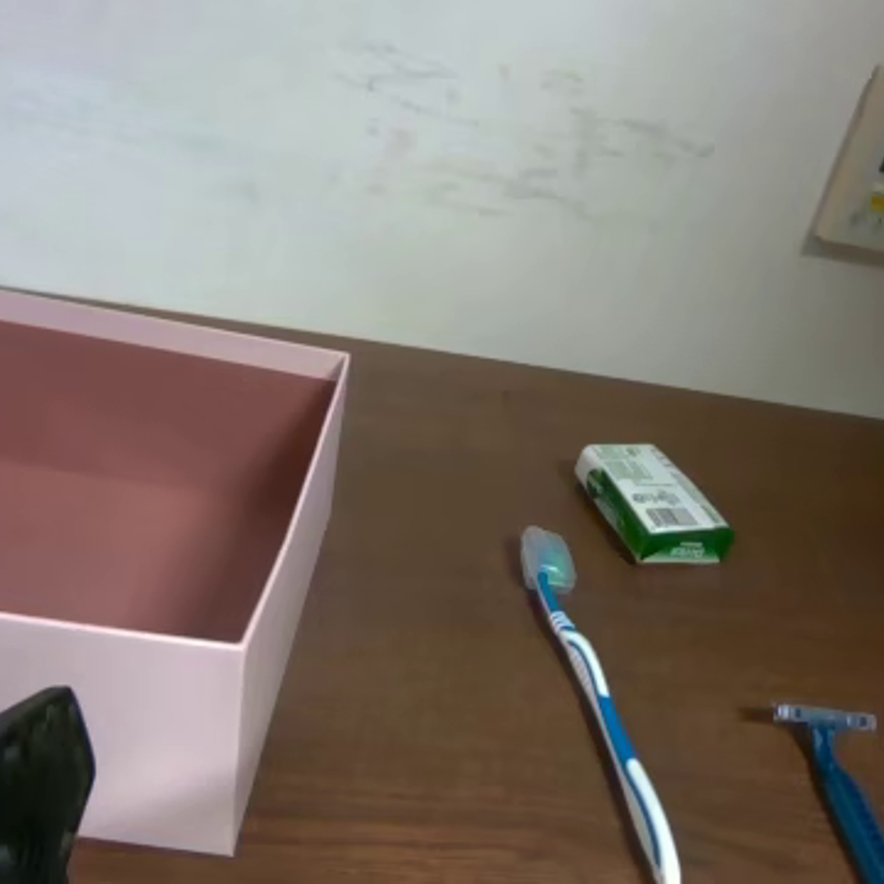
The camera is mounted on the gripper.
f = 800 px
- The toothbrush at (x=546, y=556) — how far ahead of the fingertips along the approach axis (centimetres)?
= 26.5
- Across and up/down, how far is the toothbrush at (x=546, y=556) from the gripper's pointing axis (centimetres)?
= 3.5 to the right; 14.6 down
